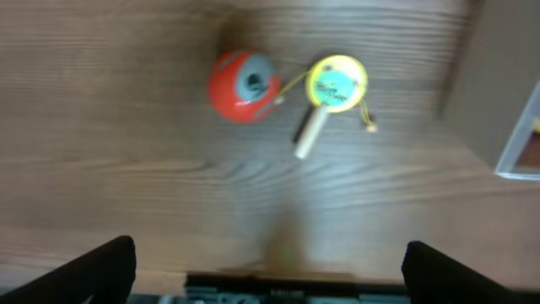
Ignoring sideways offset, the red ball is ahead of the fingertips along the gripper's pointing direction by 13cm.
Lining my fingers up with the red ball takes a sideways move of 2cm to the left.
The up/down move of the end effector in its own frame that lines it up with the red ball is 3cm up.
